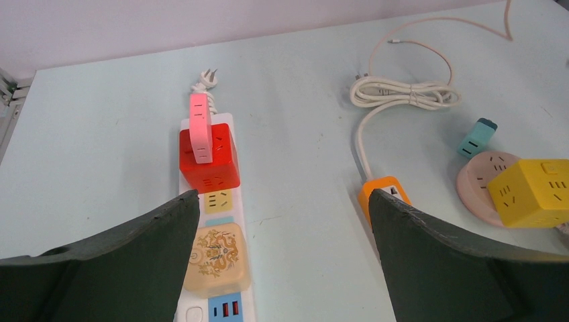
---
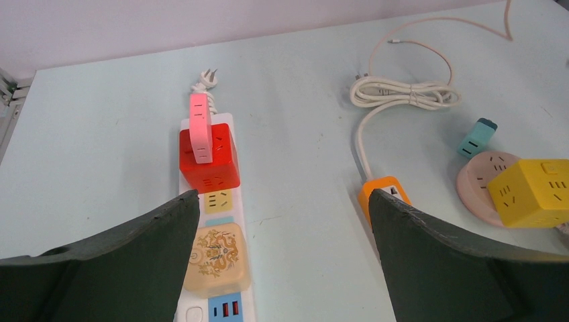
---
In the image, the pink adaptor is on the right.
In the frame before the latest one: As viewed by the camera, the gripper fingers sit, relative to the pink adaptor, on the left.
